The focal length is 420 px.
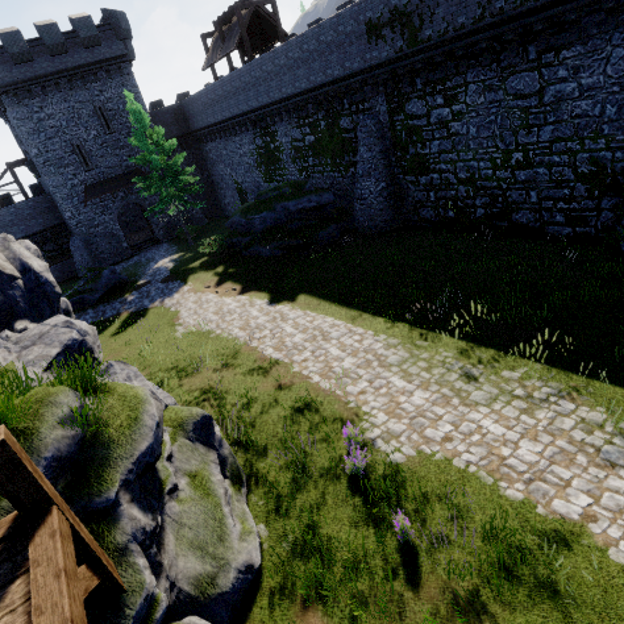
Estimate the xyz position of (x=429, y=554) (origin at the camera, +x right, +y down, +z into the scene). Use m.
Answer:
(1.97, 4.12, 7.03)

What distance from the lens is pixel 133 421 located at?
22.6 ft

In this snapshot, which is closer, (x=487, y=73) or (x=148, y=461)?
(x=148, y=461)

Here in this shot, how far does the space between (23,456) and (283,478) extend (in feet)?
19.6

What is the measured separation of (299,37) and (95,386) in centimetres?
2275

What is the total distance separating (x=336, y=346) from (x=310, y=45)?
1768 cm

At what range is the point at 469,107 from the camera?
723 inches

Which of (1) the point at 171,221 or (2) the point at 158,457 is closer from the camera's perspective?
(2) the point at 158,457

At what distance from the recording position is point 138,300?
78.6ft

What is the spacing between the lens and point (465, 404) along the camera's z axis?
33.3 ft

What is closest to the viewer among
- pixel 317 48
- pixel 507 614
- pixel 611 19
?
pixel 507 614

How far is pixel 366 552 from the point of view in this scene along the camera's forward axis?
7305 millimetres

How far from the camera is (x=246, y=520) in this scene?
322 inches

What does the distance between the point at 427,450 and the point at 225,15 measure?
34061mm

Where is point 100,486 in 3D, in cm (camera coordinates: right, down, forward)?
(-315, 260, 588)

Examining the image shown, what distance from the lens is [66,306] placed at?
46.6 feet

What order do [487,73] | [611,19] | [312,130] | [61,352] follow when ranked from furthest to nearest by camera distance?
[312,130]
[487,73]
[611,19]
[61,352]

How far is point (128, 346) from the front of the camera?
17.8 meters

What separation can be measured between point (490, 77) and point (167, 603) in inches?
768

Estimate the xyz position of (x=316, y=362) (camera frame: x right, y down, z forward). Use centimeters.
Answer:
(10, 165, 1335)

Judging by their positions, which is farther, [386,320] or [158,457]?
[386,320]

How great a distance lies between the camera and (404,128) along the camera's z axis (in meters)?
21.3

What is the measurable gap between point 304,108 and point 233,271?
10.9m
